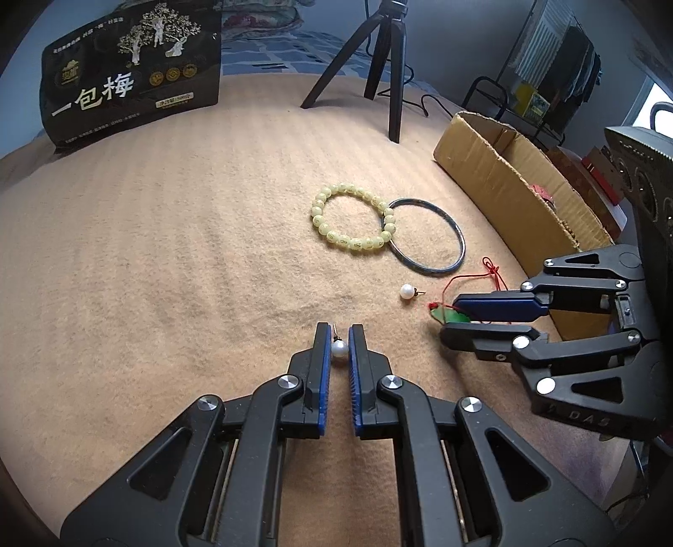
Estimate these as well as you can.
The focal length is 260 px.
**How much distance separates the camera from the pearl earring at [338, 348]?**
12.2 cm

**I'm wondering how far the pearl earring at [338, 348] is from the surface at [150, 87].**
32.0 cm

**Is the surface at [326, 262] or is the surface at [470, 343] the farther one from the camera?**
The surface at [326, 262]

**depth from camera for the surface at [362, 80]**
39.4 cm

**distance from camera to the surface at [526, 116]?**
140.8 cm

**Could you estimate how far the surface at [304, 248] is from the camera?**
15.7 cm

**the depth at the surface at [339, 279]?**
15.0 cm

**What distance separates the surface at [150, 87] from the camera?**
17.7 cm

